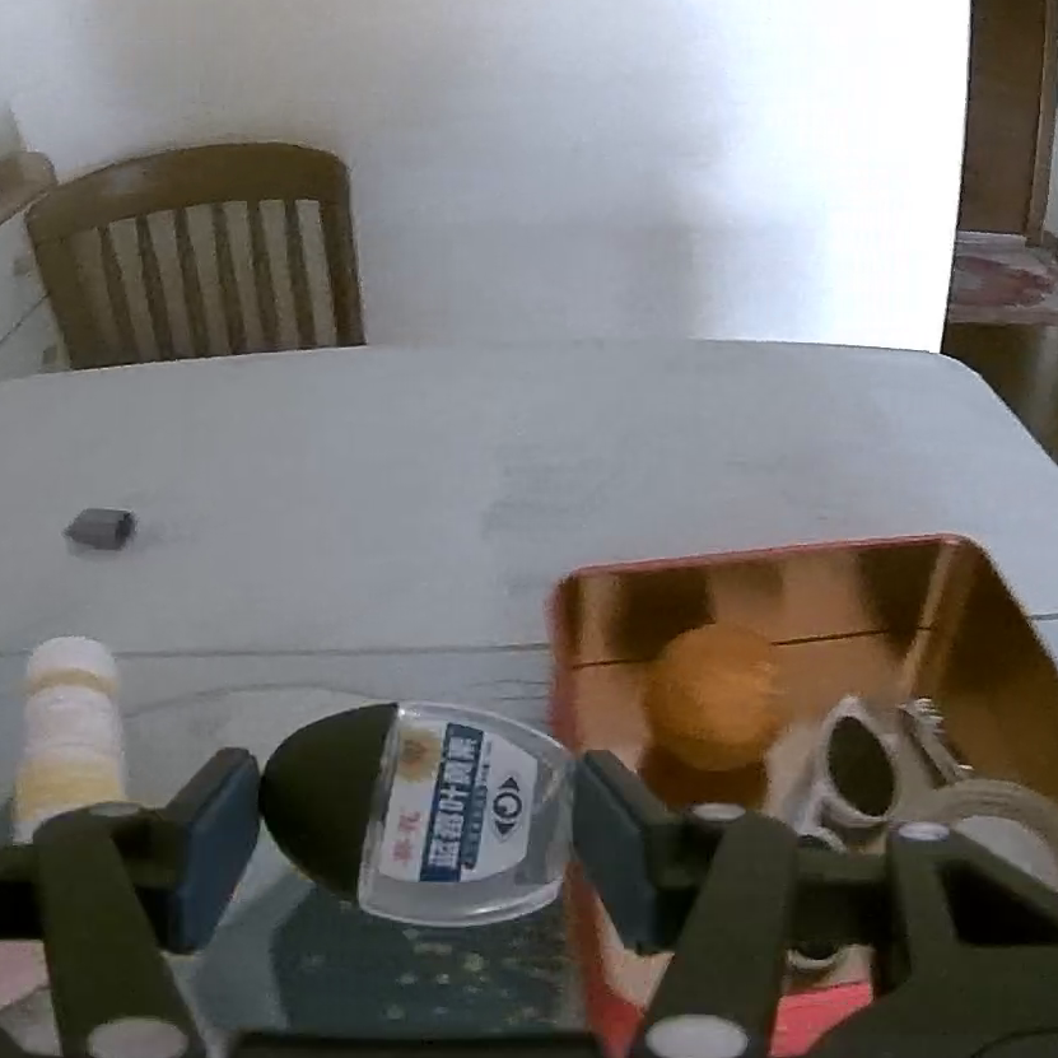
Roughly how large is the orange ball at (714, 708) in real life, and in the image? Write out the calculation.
Real size ≈ 5.3 cm
Edges: (706, 625), (721, 772)
Apparent size = sqrt((721 - 706)^2 + (772 - 625)^2) = 148 px
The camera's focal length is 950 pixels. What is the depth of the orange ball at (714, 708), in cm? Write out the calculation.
Depth = focal length * real size / apparent size = 950 * 5.3 / 148 = 34.0 cm
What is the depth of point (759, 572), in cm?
35.5
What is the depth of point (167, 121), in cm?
116.6
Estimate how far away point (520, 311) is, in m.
1.302
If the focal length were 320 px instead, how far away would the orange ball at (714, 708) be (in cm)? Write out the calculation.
Depth = focal length * real size / apparent size = 320 * 5.3 / 148 = 11.5 cm
